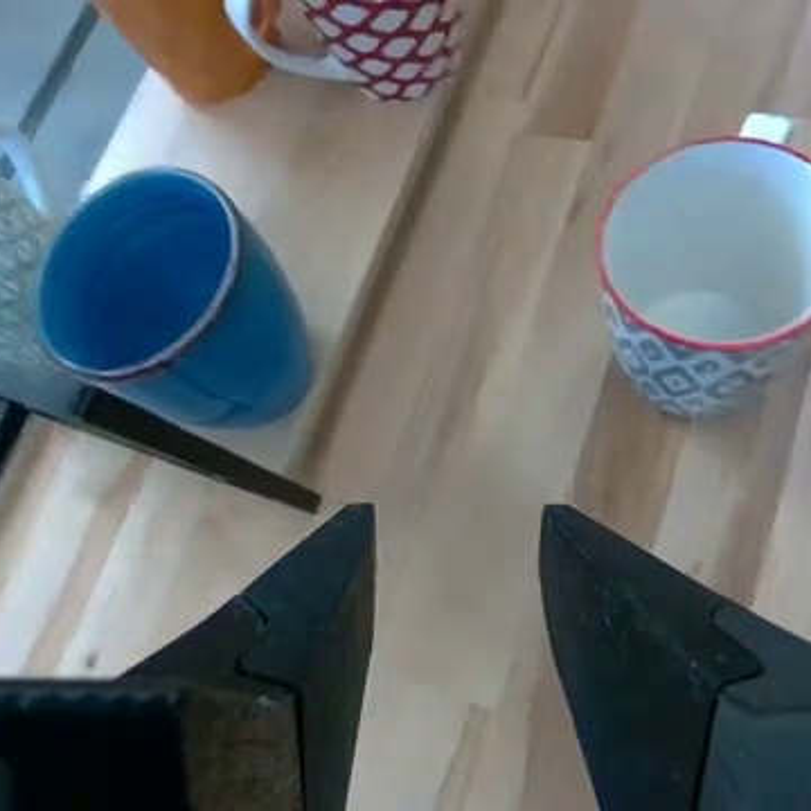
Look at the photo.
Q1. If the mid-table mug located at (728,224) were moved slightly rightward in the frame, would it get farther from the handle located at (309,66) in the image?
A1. yes

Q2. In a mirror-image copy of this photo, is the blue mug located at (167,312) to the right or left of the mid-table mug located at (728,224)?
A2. right

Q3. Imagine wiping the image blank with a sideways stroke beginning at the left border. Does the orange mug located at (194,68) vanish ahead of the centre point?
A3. yes

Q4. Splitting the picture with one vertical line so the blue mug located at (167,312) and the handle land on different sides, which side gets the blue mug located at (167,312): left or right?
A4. left

